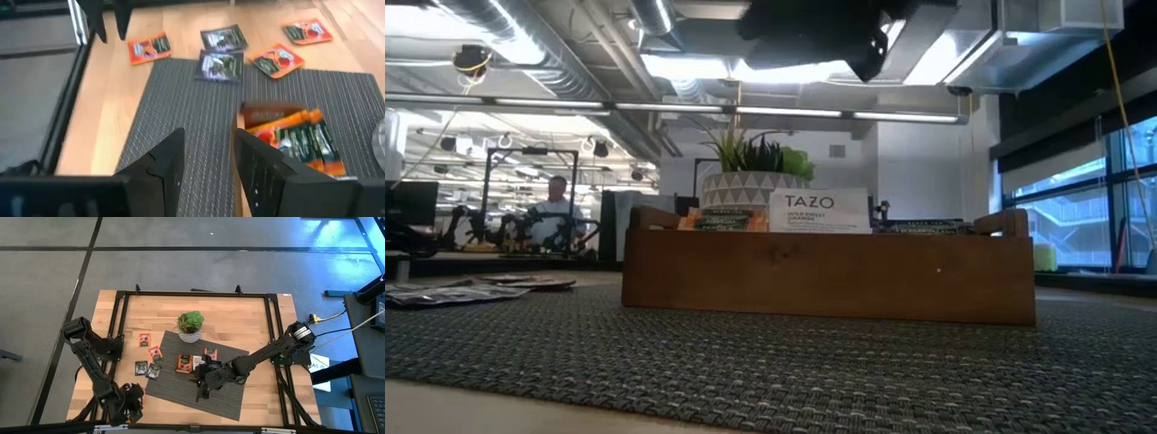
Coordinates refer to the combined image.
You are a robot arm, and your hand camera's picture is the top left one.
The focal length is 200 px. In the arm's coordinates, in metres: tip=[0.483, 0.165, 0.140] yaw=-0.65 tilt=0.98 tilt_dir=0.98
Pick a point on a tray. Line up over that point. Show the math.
Tray: at (271, 113)
Spot straight below the gripper: (210, 196)
Gap right in the image ≈ 0.071 m
Gap up in the image ≈ 0.072 m
Image right, in the arm's axes = (cos(yaw), sin(yaw)) = (cos(-0.65), sin(-0.65)) = (0.796, -0.605)
Image up, in the arm's axes = (-sin(yaw), cos(yaw)) = (0.605, 0.796)
Move = gap right × image right + gap up × image up = 0.071 × (0.796, -0.605) + 0.072 × (0.605, 0.796) = (0.100, 0.014) m
Goal = tip + move = (0.483, 0.165) + (0.100, 0.014) = (0.583, 0.179) m
Distance to move = √(0.100² + 0.014²) = 0.101 m
Lined up already (within 0.02 m)? 0.101 ≥ 0.02, so no
